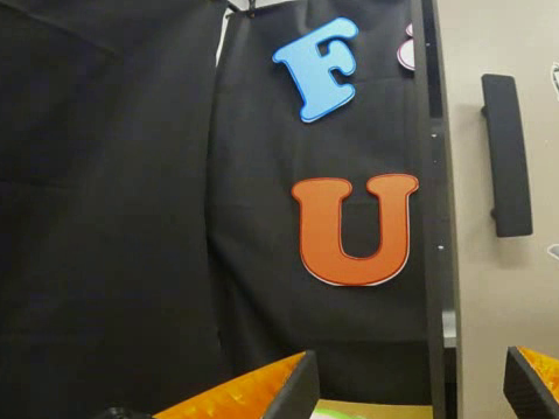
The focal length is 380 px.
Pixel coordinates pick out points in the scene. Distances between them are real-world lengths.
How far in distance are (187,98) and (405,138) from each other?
57.8 cm

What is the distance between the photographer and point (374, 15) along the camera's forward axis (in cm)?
93.6

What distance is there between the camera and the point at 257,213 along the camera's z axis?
3.078ft

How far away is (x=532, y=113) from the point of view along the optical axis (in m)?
0.267

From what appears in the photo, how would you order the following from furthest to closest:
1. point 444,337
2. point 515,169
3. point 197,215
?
point 197,215
point 444,337
point 515,169

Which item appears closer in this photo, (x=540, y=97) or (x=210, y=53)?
(x=540, y=97)

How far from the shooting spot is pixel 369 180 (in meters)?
0.840

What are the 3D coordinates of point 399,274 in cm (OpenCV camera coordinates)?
(25.4, 16.5, 77.1)

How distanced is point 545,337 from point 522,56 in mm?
309

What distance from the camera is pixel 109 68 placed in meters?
0.774

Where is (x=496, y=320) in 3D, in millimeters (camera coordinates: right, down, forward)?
(172, 110, 260)

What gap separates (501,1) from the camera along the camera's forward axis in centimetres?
28.8

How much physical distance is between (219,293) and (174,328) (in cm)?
16.8

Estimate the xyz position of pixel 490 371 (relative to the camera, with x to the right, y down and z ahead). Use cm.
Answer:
(16.7, 16.6, 25.7)

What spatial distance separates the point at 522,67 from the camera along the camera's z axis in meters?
0.274

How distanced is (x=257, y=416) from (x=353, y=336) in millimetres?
779

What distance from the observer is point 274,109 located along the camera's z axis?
98.4 cm

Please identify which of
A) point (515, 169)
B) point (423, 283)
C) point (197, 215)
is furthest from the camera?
point (197, 215)

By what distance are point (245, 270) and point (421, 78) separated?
69.9 centimetres

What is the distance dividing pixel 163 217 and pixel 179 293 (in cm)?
20.1

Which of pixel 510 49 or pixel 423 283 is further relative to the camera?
pixel 423 283

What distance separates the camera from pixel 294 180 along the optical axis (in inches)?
36.34

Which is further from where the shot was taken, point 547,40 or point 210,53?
point 210,53
